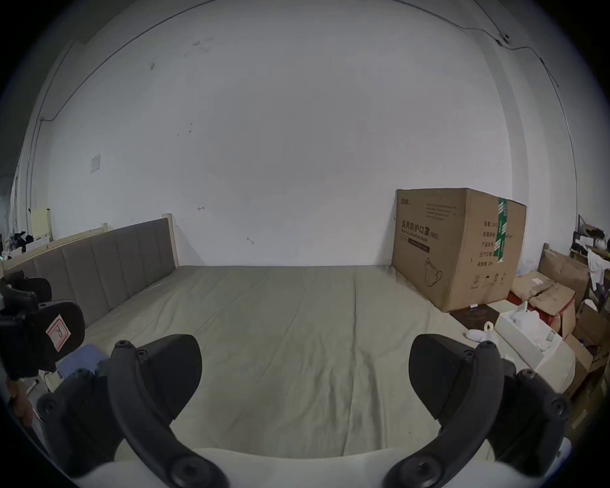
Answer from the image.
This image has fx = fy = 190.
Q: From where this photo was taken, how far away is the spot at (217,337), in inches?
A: 20.1 inches or so.
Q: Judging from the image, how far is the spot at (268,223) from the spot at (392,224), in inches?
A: It comes to 30.4 inches.
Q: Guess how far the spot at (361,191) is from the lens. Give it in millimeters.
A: The camera is 1067 millimeters from the spot at (361,191).
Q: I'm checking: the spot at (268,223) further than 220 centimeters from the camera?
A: No.
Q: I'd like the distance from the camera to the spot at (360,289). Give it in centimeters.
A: 83.7 centimeters, roughly.
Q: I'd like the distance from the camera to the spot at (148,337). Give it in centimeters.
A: Somewhere near 44.4 centimeters.
